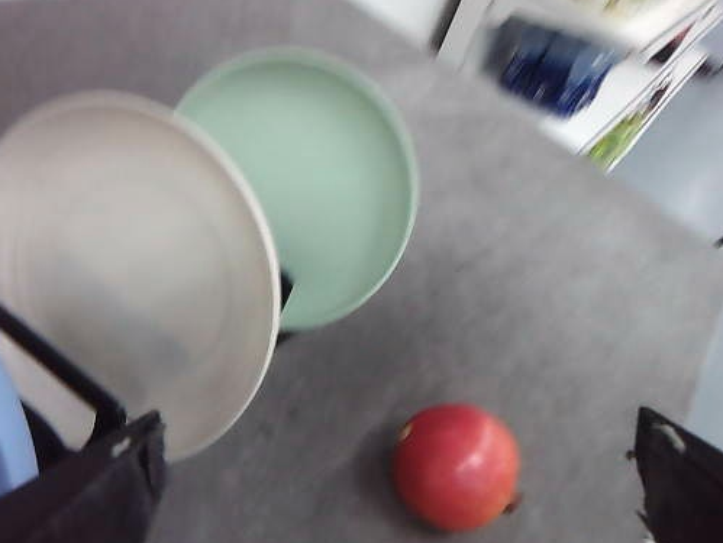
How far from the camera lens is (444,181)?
750 millimetres

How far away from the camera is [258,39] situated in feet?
2.707

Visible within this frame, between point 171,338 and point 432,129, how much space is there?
0.516m

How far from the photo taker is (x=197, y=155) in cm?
36.5

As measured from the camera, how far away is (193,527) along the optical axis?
1.296 ft

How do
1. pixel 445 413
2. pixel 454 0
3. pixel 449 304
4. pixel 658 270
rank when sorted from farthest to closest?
pixel 454 0
pixel 658 270
pixel 449 304
pixel 445 413

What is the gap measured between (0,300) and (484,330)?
382mm

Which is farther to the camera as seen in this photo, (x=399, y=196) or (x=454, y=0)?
(x=454, y=0)

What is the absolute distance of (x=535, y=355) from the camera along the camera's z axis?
599 mm

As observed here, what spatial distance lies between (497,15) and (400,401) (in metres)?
1.338

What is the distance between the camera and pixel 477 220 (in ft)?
2.355

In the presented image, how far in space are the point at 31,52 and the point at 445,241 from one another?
441mm

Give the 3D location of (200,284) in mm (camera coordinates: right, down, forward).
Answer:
(-94, 8, 392)

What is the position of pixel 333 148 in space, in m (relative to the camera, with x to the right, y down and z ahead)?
(-0.020, -0.092, 0.491)

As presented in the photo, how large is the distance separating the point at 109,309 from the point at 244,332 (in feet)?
0.305

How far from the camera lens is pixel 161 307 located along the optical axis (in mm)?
401

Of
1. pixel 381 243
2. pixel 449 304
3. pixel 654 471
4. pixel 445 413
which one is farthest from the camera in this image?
pixel 449 304

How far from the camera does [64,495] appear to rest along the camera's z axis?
95mm

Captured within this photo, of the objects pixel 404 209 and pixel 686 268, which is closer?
pixel 404 209

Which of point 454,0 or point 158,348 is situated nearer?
point 158,348

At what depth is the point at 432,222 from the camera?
0.689 meters

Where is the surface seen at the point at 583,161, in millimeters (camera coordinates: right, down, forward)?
(307, -153, 897)

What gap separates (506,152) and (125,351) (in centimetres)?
58.5
